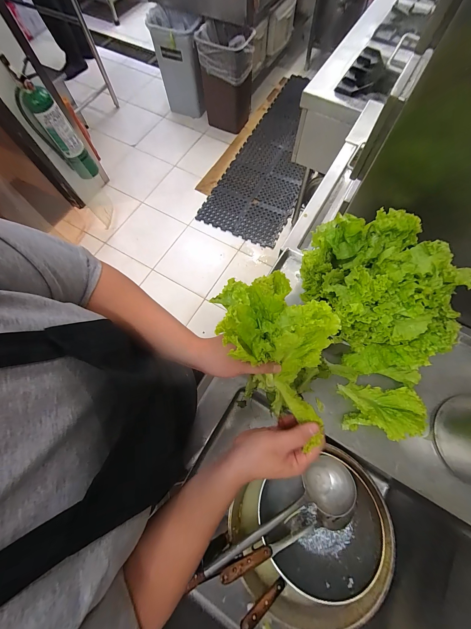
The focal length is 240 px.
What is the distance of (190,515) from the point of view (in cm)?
29.5

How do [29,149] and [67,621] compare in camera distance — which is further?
[29,149]

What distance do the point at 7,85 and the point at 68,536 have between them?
1712mm

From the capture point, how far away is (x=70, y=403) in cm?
21.6

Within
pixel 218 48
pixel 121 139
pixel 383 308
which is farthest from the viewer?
pixel 121 139

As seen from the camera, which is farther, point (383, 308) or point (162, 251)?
point (162, 251)

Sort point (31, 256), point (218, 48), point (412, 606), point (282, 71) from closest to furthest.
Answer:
point (31, 256)
point (412, 606)
point (218, 48)
point (282, 71)

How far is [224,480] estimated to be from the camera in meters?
0.299

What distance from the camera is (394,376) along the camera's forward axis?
1.528 ft

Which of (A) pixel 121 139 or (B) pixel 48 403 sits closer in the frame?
(B) pixel 48 403

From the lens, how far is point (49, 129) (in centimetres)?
122.2

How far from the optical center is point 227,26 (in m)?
1.446

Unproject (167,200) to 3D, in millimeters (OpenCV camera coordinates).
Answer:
(-480, -809, 1708)

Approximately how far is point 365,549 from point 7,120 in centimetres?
216.8

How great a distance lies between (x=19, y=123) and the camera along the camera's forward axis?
1.224 metres

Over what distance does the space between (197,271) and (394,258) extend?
129.4 centimetres

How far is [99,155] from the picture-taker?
1.786 metres

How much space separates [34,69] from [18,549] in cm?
174.8

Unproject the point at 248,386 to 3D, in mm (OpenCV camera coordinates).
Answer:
(27, 143, 474)

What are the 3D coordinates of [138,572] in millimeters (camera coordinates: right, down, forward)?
(-113, 300, 277)

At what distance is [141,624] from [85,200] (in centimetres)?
198.0

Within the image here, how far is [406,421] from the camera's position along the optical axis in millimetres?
424

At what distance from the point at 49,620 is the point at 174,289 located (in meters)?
1.383
